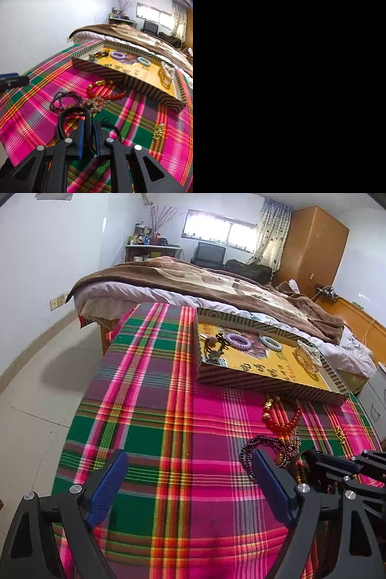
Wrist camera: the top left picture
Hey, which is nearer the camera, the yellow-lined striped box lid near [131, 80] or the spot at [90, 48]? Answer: the yellow-lined striped box lid near [131, 80]
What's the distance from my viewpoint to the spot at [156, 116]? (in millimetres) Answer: 155 millimetres
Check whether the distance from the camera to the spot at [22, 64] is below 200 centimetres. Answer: yep
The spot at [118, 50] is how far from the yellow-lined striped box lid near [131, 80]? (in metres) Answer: 0.240 metres
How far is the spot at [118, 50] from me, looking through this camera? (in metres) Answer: 0.355 metres
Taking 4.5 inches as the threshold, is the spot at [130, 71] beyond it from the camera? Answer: yep
